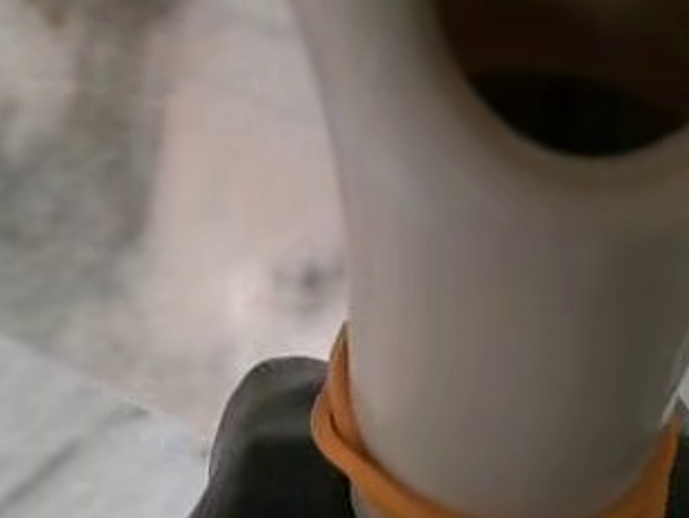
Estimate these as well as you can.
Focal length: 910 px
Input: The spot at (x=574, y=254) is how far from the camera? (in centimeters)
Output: 6.6 cm
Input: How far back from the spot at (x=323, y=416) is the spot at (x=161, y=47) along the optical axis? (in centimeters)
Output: 62.7 cm
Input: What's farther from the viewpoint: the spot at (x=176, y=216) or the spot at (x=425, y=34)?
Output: the spot at (x=176, y=216)
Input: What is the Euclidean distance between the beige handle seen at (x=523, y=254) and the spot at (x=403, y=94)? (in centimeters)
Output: 1.4 cm
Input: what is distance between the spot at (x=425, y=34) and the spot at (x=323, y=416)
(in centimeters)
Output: 2.8 cm
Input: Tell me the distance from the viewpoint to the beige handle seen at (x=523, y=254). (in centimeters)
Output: 6.6 cm
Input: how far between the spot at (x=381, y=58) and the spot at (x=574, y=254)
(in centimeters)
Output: 2.0 cm
